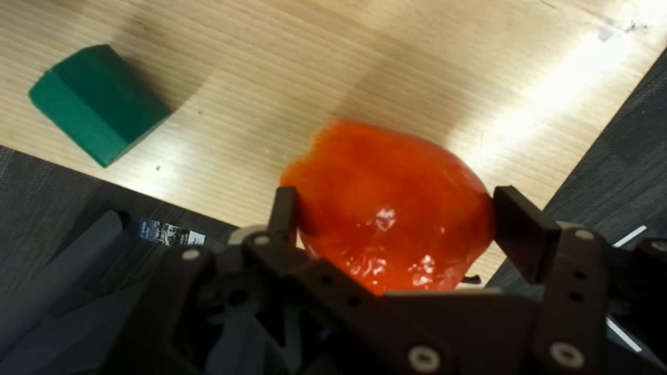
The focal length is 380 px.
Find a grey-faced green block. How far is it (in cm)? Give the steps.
Location: (94, 97)
Edges: (66, 133), (132, 70)
Size in the image = √((132 - 66)² + (133 - 70)²) = 91 px
Actual size ≈ 4.3 cm
Distance from the camera = focal length × actual size / size in the image = 380 × 4.3 / 91 = 18.0 cm
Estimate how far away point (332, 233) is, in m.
0.140
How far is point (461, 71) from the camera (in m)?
0.197
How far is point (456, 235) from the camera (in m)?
0.139
